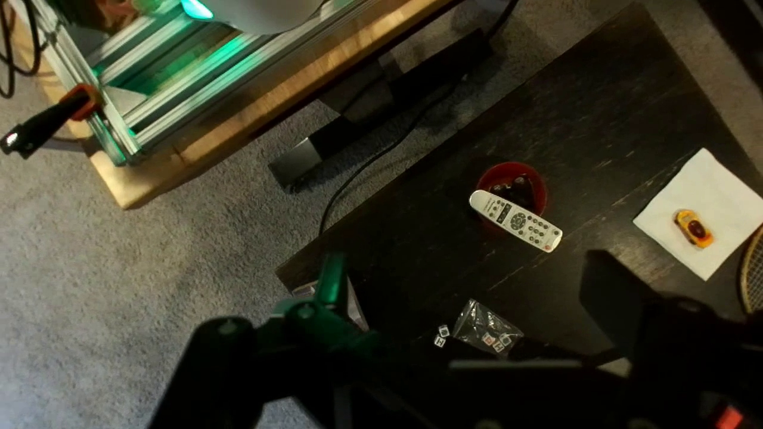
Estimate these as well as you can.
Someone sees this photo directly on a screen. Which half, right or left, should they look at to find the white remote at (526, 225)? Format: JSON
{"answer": "right"}

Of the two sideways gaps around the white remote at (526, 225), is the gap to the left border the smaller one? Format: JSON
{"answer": "no"}

